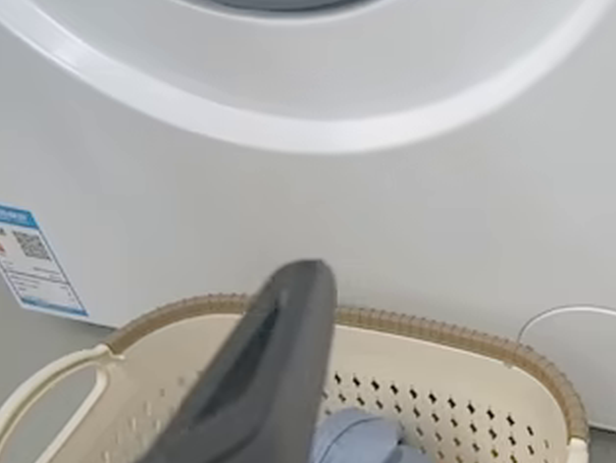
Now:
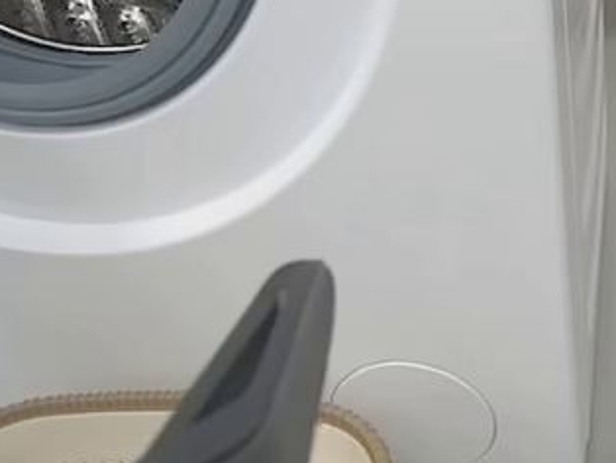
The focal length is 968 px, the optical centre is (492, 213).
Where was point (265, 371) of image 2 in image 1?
on the gripper
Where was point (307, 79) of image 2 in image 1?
out of view
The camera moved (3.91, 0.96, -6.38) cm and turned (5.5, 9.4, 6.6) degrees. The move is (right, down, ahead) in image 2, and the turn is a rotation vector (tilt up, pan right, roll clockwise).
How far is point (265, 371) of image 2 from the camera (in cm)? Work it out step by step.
Match in image 1: it moves with the camera, so can't triangulate
Estimated depth ≈ 8.9 cm
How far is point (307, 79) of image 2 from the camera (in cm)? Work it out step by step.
Match in image 1: out of view, so can't triangulate
Estimated depth ≈ 51.6 cm
